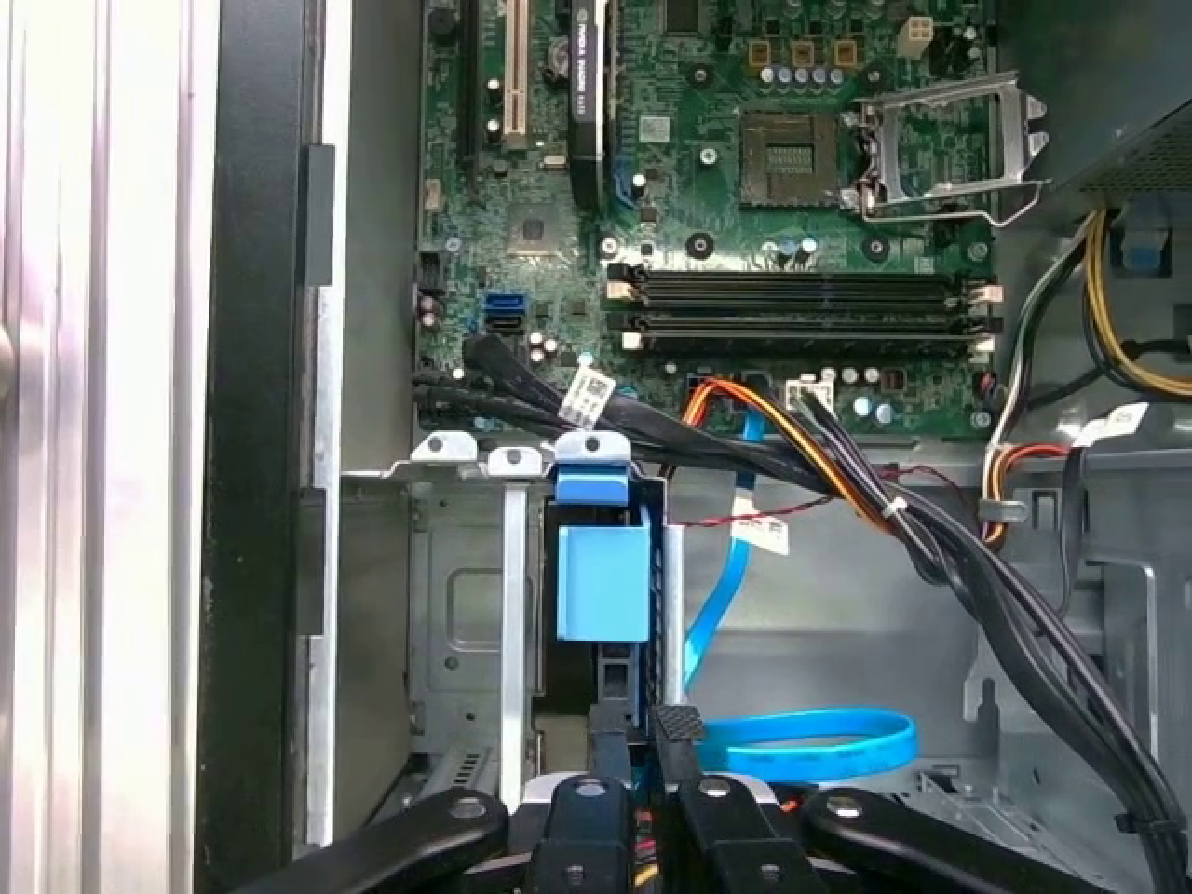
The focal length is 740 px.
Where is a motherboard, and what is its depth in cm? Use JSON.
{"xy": [656, 196], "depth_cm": 31.5}
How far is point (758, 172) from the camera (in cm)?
31.4
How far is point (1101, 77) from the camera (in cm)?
25.5
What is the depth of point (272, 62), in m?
0.157
